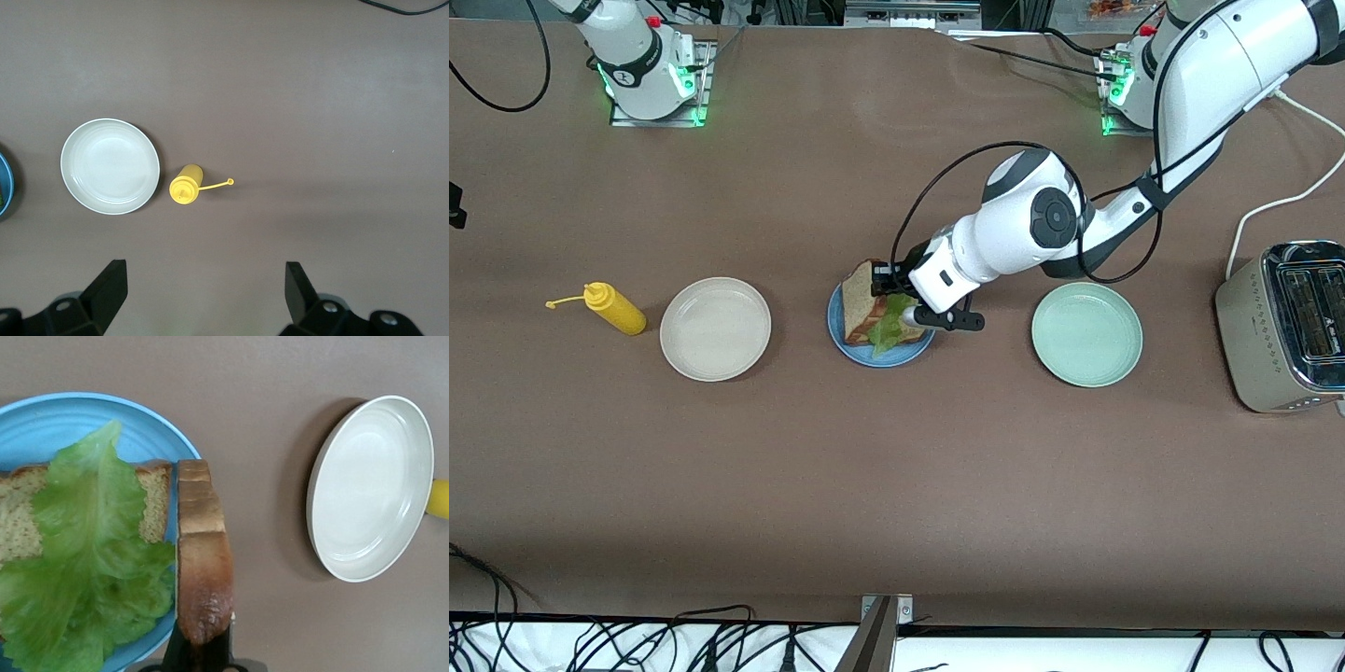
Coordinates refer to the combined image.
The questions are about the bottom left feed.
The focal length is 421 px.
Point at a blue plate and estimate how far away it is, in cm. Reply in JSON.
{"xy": [9, 431], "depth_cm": 23.8}
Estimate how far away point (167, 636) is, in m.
0.31
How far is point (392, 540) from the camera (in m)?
0.49
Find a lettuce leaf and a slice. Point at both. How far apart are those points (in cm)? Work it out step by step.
Lettuce leaf: at (90, 567), depth ≈ 26.3 cm
Slice: at (202, 567), depth ≈ 14.1 cm
Offset across the image ≈ 8.2 cm
Depth offset = 26.3 - 14.1 = 12.2 cm
Straight-line distance = √(offset across the image² + depth offset²) = √(8.2² + 12.2²) = 14.7 cm
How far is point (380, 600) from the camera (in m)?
0.54
